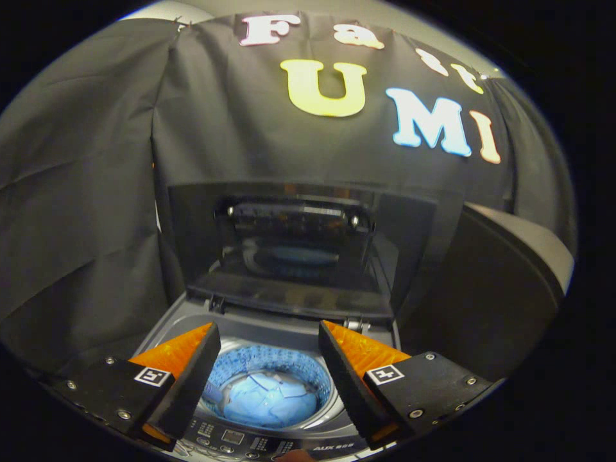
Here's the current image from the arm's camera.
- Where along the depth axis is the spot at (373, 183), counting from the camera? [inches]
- That's 28.2in.
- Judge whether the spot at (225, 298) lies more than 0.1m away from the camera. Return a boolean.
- True
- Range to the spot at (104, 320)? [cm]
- 36.5cm from the camera.
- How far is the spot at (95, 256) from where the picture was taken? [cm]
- Roughly 36.5cm.
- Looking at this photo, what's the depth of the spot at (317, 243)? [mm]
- It's about 264mm away.
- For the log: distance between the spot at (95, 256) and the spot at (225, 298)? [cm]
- Somewhere around 48.1cm.
